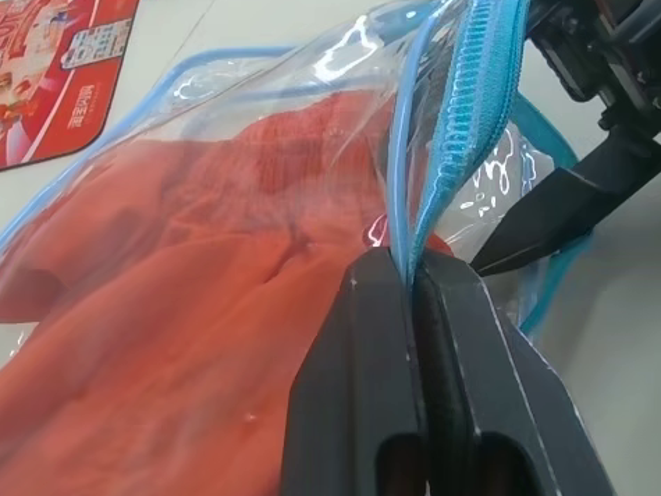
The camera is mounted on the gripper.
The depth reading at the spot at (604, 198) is 19 centimeters.
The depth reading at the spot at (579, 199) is 19 centimeters.
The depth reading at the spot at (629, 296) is 20 centimeters.
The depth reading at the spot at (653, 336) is 19 centimeters.
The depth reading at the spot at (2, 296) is 20 centimeters.
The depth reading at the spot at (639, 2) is 14 centimeters.
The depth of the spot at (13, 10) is 49 centimeters.
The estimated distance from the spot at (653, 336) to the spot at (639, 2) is 11 centimeters.
